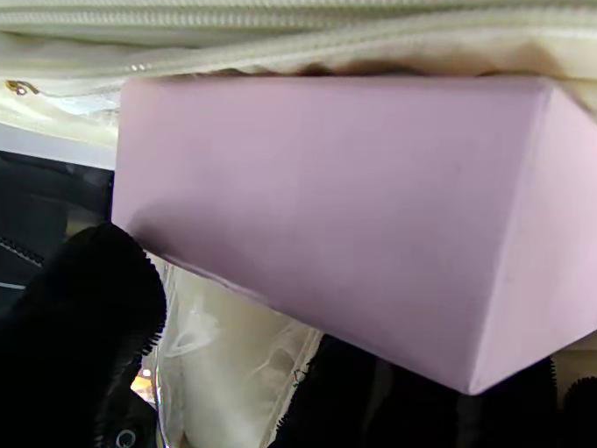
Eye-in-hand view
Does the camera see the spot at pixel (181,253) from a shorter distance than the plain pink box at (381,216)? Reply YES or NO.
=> NO
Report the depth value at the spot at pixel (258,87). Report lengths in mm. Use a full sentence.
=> The spot at pixel (258,87) sits 76 mm from the camera.
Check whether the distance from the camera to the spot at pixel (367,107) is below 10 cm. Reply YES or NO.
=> YES
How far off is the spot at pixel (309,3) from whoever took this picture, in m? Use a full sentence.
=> The z-distance from the camera to the spot at pixel (309,3) is 0.068 m.
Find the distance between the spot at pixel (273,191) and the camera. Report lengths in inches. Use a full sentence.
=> The camera sees the spot at pixel (273,191) at a depth of 2.9 in.
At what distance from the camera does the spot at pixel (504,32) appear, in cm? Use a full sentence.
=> Seen from the camera, the spot at pixel (504,32) lies at a depth of 5.4 cm.
